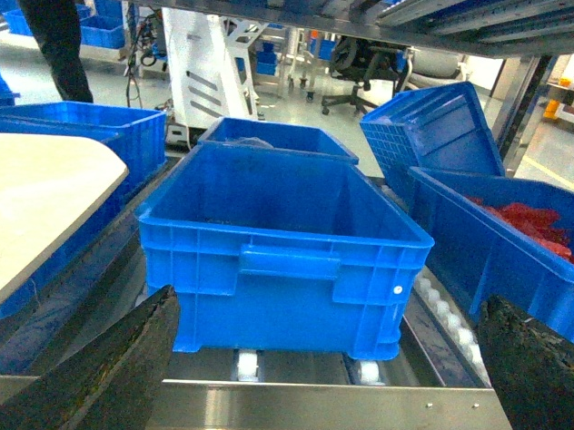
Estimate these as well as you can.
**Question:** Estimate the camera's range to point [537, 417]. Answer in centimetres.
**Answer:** 7 cm.

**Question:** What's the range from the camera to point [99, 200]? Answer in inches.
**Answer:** 11 in.

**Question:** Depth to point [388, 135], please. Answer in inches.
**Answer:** 38 in.

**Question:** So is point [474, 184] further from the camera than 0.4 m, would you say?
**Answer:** Yes.

